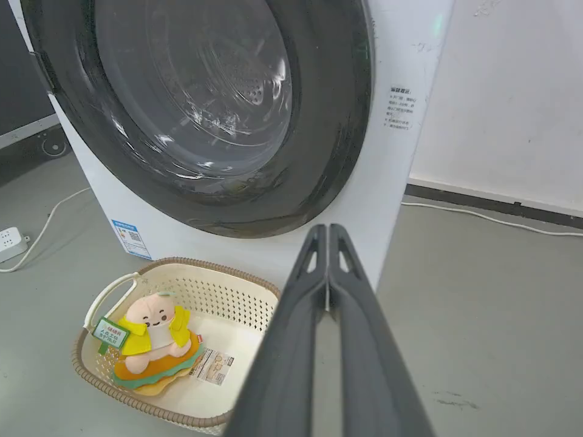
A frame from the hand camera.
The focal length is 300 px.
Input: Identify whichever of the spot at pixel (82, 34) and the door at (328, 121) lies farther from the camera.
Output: the spot at pixel (82, 34)
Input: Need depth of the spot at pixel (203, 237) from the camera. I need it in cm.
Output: 62.0 cm
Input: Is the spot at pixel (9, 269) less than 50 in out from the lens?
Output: yes
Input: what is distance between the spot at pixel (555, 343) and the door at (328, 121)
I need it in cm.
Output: 70.0 cm
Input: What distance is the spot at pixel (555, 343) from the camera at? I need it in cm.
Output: 58.1 cm
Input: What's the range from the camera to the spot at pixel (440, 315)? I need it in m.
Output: 0.649 m
